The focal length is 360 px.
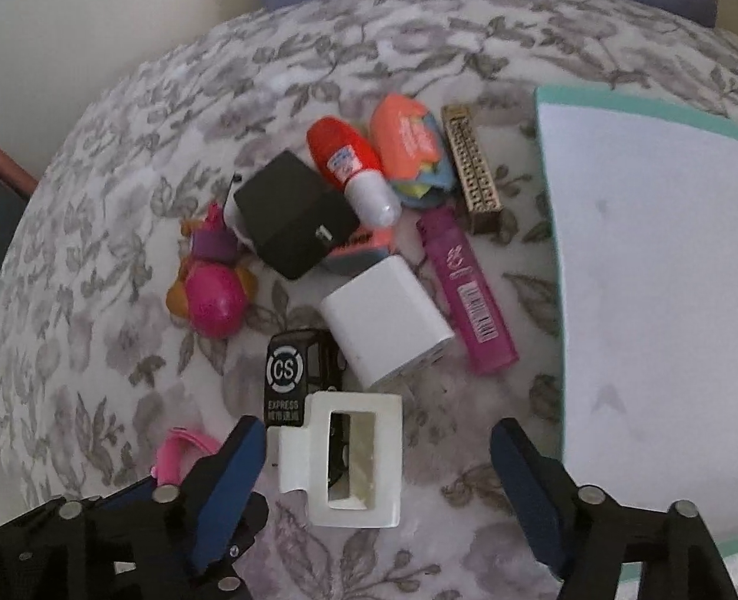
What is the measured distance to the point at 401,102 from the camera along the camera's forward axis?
0.184 metres

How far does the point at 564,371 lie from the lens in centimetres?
11.2

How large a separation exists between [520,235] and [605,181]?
0.207 feet

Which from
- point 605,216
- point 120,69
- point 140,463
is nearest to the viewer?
point 605,216

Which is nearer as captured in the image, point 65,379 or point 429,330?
point 429,330

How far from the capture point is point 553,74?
198 millimetres

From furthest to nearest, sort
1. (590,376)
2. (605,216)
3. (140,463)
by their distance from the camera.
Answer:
(140,463)
(605,216)
(590,376)

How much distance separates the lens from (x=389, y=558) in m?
0.128

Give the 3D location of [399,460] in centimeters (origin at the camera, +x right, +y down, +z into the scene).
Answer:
(1.1, 5.8, 12.3)

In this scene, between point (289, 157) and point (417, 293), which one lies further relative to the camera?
point (289, 157)

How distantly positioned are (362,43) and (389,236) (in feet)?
0.735

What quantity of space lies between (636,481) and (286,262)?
182 mm

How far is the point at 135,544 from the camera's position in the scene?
0.051 metres

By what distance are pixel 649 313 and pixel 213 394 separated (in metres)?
0.226

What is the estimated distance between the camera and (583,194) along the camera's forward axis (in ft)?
0.523

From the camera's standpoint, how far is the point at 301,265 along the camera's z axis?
162 millimetres

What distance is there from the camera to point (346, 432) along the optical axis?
0.480ft

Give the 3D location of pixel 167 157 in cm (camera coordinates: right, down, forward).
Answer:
(-18.8, -13.6, 28.3)

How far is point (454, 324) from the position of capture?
159 millimetres

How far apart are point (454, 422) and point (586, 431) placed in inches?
2.30

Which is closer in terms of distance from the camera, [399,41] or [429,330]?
[429,330]

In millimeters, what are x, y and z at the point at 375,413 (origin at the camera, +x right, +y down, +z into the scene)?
(2, 41, 128)

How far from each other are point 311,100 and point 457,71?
0.112 meters
